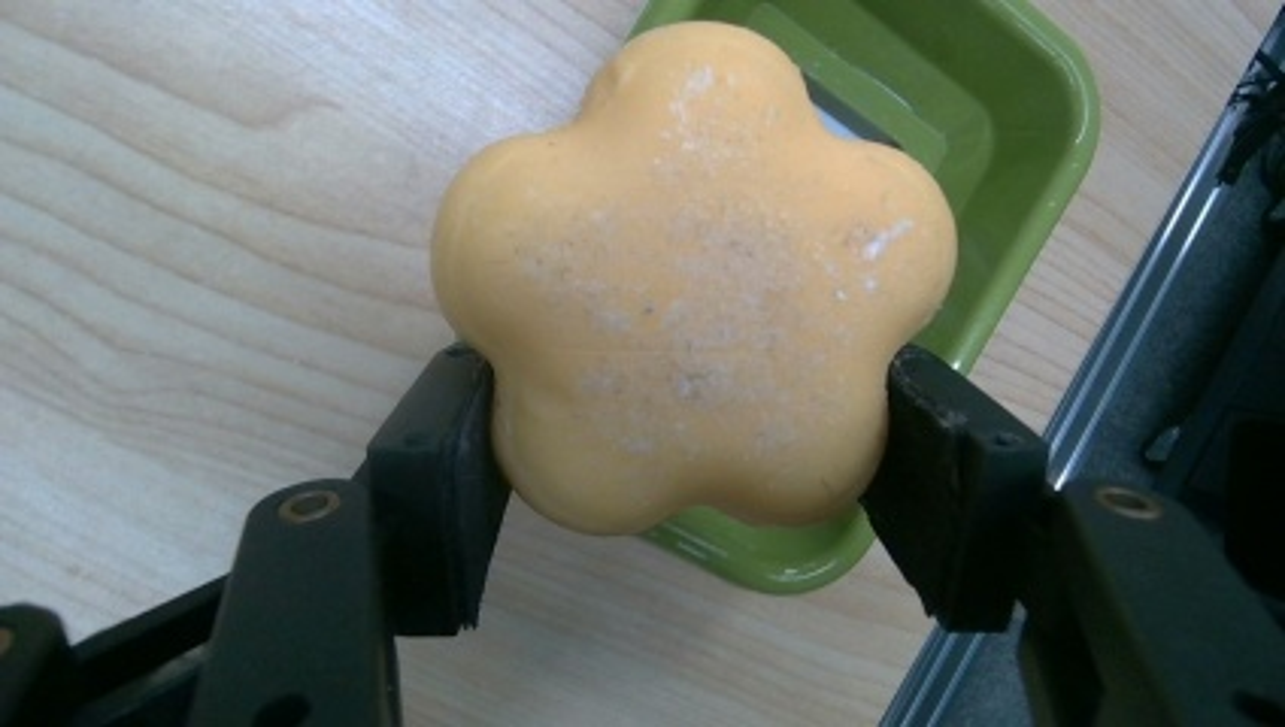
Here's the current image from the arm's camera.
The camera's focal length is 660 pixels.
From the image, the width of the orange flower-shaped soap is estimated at 5.8 centimeters.
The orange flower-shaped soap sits 7.1 centimeters from the camera.
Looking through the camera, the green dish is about 15.9 centimeters away.
